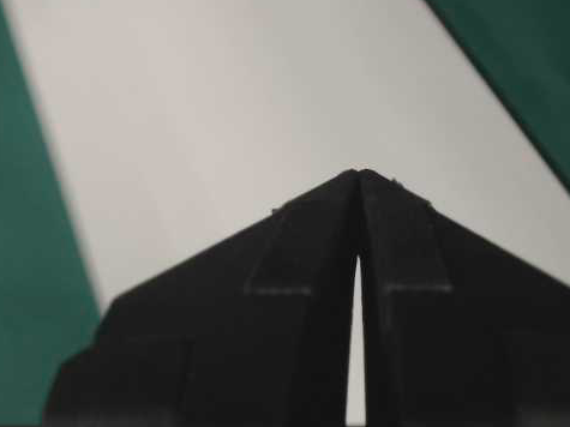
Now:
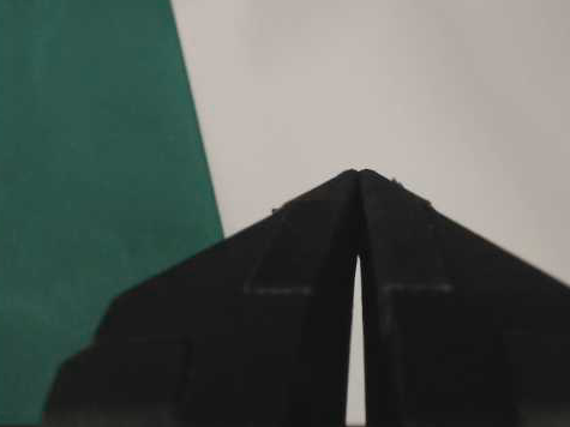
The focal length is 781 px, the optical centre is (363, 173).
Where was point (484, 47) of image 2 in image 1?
[354, 108]
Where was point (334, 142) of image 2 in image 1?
[215, 213]
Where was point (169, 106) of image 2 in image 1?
[41, 186]
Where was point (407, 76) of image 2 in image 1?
[282, 141]
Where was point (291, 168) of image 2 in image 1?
[173, 244]
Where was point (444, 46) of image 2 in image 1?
[316, 108]
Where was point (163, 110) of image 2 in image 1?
[35, 191]
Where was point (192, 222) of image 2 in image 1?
[76, 309]
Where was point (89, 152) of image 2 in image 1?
out of view
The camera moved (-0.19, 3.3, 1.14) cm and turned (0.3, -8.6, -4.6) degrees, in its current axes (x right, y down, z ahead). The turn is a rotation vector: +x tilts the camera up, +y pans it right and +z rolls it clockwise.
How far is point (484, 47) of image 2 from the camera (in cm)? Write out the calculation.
Match in image 1: (354, 108)
Lens distortion: small
Without the rotation = (354, 108) rotated by (-0.3, 8.6, 4.6) degrees = (477, 116)
Disparity in y = 116 - 47 = 69 px
Pixels from centre = 116 - 173 = -57 px
Depth = (focal length * move down - pixels from centre * move ahead) / disparity = (781 * 3.3 - (-57) * 1.14) / 69 = (2577.3 - (-64.98)) / 69 = 2642.28 / 69 = 38.3 cm
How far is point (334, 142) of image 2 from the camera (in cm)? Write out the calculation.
Match in image 1: (215, 213)
Lens distortion: small
Without the rotation = (215, 213) rotated by (-0.3, 8.6, 4.6) degrees = (331, 209)
Disparity in y = 209 - 142 = 67 px
Pixels from centre = 209 - 173 = 36 px
Depth = (focal length * move down - pixels from centre * move ahead) / disparity = (781 * 3.3 - 36 * 1.14) / 67 = (2577.3 - 41.04) / 67 = 2536.26 / 67 = 37.9 cm
